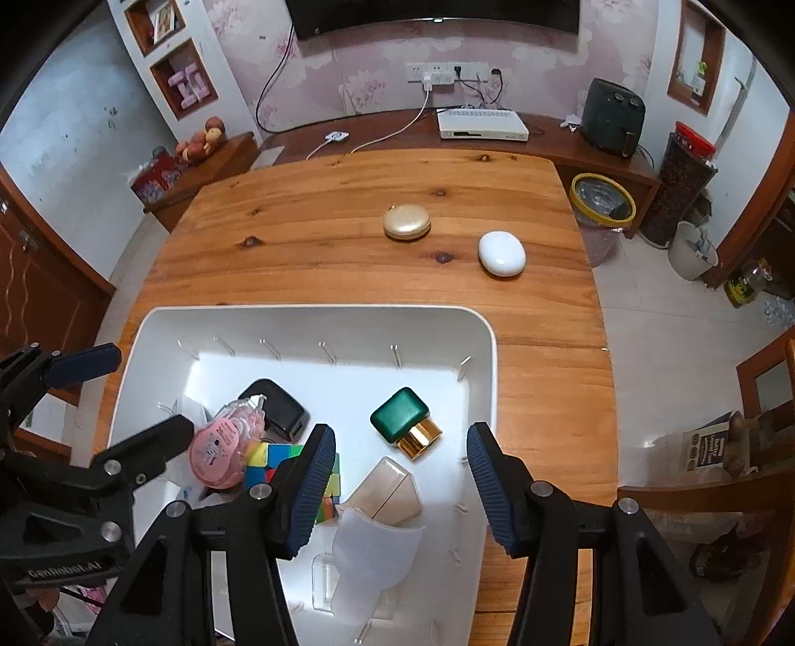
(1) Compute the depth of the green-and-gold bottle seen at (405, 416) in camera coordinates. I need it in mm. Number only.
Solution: 204
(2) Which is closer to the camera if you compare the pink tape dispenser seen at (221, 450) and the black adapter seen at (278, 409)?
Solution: pink tape dispenser
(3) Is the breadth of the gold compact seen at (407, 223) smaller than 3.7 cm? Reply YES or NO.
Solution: NO
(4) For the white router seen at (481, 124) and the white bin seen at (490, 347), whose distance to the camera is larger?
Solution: white router
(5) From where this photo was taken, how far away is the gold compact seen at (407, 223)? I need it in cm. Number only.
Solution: 31
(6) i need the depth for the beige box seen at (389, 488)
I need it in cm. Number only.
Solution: 20
